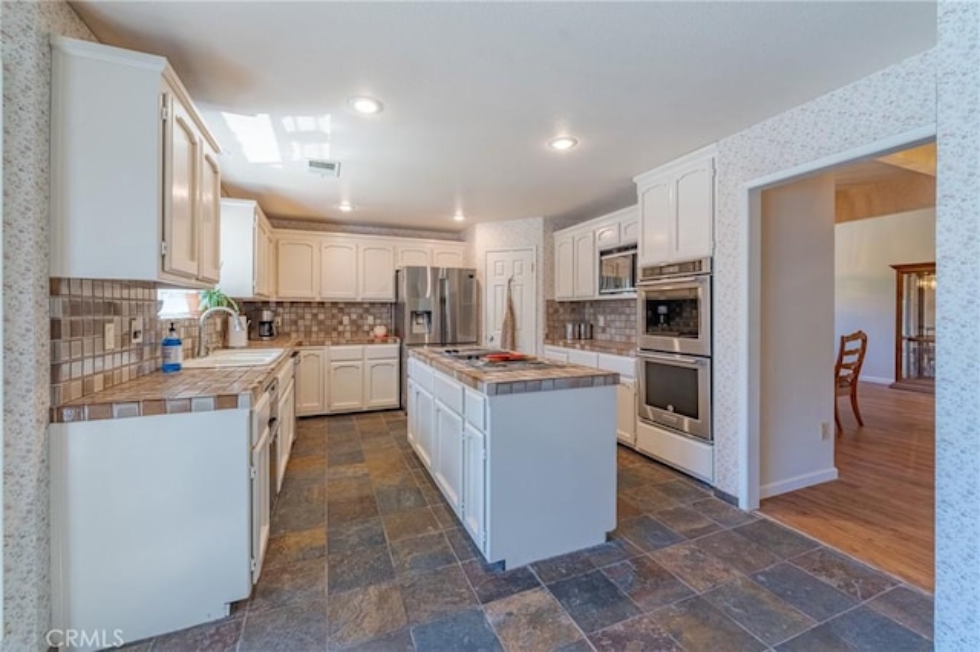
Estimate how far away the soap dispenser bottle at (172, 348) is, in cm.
229.1
